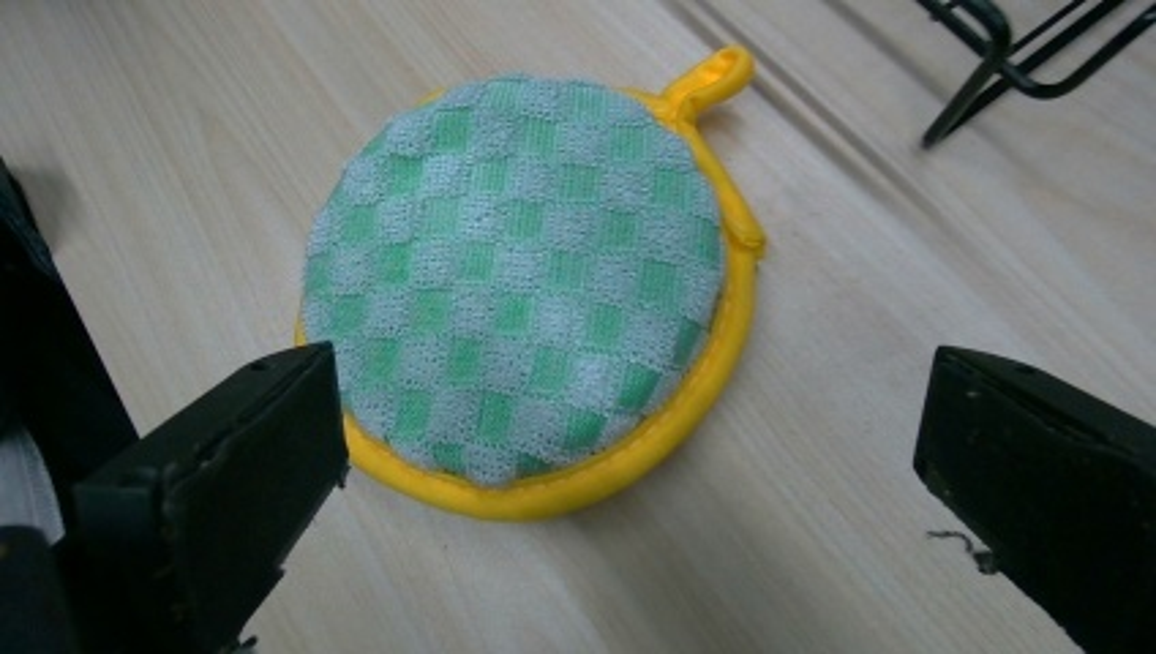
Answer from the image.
The pot holder at (535, 238): how wide? No need to be exact. Spell it out.

twelve centimetres

i need the depth for the pot holder at (535, 238)
No need to be exact. Spell it out.

fourteen centimetres

